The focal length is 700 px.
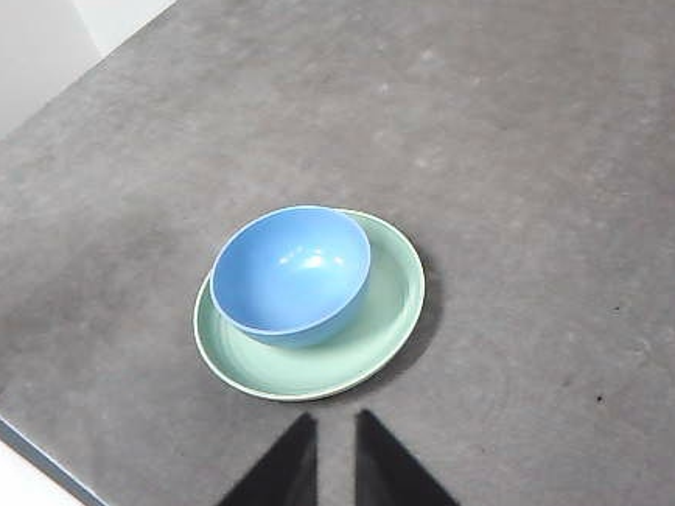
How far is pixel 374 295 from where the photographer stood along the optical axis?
581 mm

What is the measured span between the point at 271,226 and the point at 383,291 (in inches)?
4.54

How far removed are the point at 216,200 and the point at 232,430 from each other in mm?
266

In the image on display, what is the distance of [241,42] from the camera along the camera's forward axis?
908 mm

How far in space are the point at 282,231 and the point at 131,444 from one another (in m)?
0.215

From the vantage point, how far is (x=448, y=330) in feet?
1.840

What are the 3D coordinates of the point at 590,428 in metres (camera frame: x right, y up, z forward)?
(0.175, -0.122, 0.486)

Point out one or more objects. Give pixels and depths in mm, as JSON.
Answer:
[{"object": "bowl", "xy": [291, 271], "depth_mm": 617}, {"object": "plate", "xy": [367, 333], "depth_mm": 565}]

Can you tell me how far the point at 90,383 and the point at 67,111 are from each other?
0.426 m

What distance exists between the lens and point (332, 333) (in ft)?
1.786

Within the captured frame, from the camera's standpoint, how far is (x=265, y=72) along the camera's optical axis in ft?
2.803

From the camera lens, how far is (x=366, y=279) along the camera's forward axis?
54.3 cm

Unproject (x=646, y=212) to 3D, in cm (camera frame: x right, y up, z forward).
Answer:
(26.1, 3.4, 59.7)

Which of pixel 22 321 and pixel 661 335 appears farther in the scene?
pixel 22 321

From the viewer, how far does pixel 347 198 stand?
2.252 feet

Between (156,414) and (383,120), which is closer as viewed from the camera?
(156,414)

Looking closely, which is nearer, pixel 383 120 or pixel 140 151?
pixel 383 120

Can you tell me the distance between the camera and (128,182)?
2.531ft
